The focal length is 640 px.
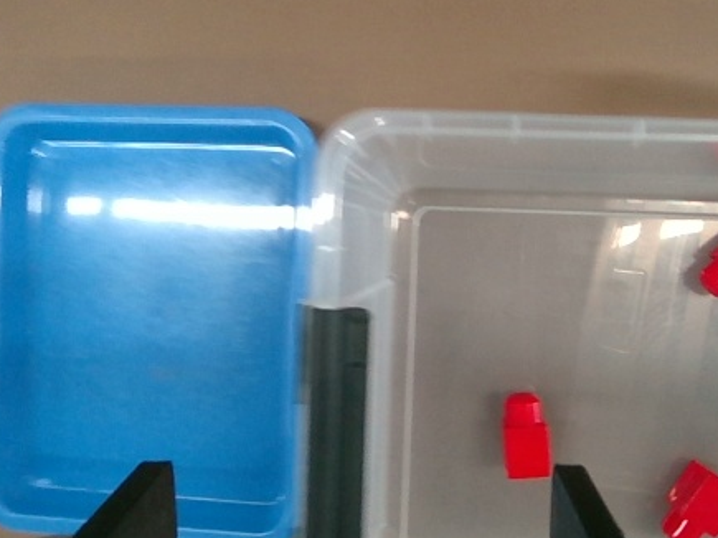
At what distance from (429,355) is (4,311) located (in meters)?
0.337

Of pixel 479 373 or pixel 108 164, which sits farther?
pixel 108 164

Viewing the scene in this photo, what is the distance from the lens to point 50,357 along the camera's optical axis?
0.538 metres

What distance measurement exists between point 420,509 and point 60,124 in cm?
40.9

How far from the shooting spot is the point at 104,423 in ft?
1.753

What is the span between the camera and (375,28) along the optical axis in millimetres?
492

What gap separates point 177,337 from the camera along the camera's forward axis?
523 mm

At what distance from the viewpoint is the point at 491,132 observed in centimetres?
31.3

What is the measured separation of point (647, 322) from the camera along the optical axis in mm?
471

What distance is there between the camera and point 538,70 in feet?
1.562

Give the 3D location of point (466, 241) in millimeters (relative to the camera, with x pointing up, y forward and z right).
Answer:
(21, 487, 83)

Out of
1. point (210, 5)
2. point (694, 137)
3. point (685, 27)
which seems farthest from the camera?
point (210, 5)

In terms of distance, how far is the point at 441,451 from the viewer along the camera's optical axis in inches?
19.59

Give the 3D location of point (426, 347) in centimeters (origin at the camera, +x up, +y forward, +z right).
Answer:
(-6.1, 49.5, 5.3)

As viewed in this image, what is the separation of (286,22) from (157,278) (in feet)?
0.744

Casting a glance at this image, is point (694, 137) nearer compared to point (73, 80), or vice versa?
point (694, 137)

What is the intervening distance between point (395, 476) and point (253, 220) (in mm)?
230

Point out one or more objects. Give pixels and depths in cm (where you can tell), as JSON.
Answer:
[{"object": "red block", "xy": [525, 436], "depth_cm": 44.9}, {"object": "clear box", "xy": [529, 124]}, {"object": "shallow blue tray", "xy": [142, 320], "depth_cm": 52.6}, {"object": "black latch handle", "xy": [335, 467], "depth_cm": 33.3}]
